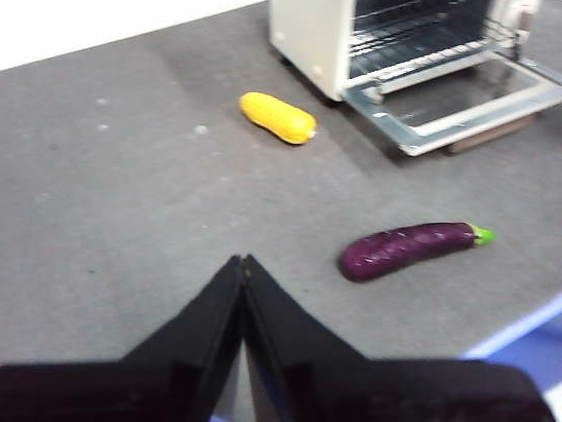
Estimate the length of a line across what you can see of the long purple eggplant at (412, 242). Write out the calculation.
Real span ≈ 3.6 cm
Endpoints: (407, 225), (419, 261)
Span in pixels = √((419 − 407)² + (261 − 225)²) = 38 px
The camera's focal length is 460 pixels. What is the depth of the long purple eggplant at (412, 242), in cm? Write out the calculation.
Distance = focal length × real span ÷ span in pixels = 460 × 3.6 ÷ 38 = 43.6 cm
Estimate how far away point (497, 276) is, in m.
0.473
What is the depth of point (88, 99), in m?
0.755
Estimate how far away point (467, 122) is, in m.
0.581
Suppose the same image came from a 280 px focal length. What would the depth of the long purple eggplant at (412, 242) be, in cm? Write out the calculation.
Distance = focal length × real span ÷ span in pixels = 280 × 3.6 ÷ 38 = 26.5 cm
